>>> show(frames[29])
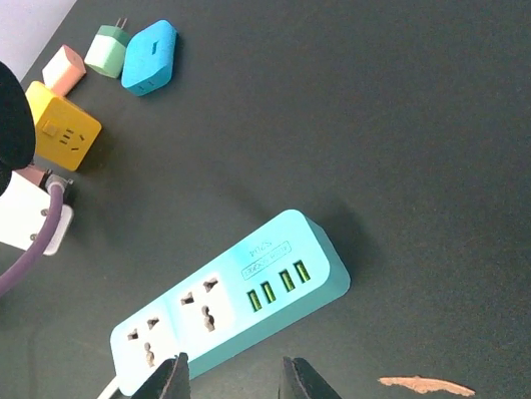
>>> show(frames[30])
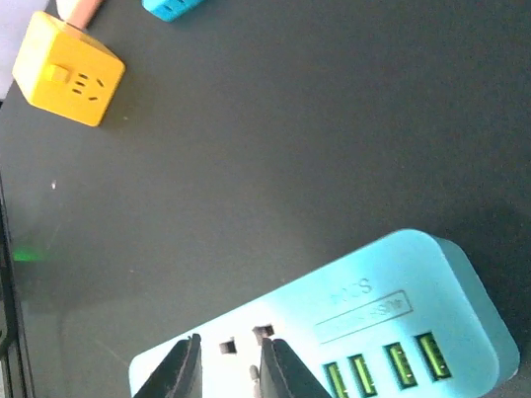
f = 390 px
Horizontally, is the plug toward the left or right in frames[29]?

left

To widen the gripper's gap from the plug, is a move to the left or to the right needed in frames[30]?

right

